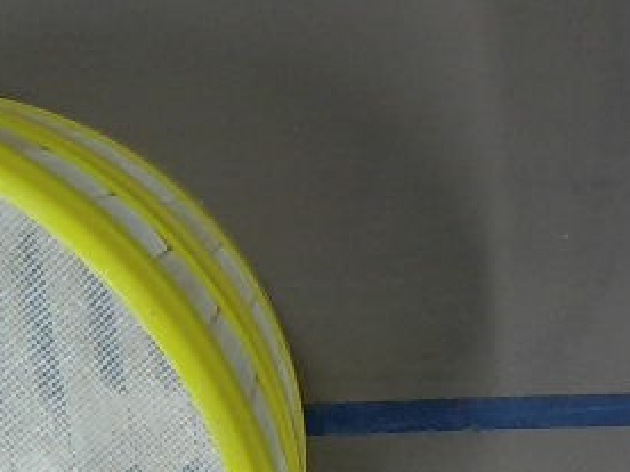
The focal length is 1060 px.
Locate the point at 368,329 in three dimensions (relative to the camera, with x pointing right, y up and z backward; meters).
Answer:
(0.016, -0.028, -0.320)

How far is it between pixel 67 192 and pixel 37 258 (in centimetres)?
3.1

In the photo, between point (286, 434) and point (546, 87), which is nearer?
point (286, 434)

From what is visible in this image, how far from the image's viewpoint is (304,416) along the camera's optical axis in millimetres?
322

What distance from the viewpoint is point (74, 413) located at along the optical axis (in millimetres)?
232

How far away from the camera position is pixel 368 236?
31.7 centimetres

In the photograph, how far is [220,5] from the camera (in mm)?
311

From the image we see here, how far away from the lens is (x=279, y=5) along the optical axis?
0.31 metres

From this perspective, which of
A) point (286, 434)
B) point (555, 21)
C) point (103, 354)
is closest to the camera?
point (103, 354)

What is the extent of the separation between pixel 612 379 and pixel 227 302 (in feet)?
0.45

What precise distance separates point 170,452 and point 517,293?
130mm

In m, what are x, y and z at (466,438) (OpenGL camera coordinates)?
(0.046, -0.062, -0.323)

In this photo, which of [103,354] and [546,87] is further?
[546,87]

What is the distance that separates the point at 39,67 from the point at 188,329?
0.14 meters

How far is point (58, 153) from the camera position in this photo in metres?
0.23

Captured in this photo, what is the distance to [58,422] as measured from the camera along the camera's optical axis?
0.762ft

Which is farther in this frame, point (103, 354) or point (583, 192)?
point (583, 192)

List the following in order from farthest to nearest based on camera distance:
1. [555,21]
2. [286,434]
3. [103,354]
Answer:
[555,21] > [286,434] > [103,354]

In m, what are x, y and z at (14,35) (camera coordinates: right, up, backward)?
(-0.089, 0.059, -0.312)

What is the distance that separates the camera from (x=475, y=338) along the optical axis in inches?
12.60

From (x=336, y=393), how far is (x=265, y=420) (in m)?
0.10

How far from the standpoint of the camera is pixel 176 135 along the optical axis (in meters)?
0.31

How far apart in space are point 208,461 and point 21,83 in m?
0.14
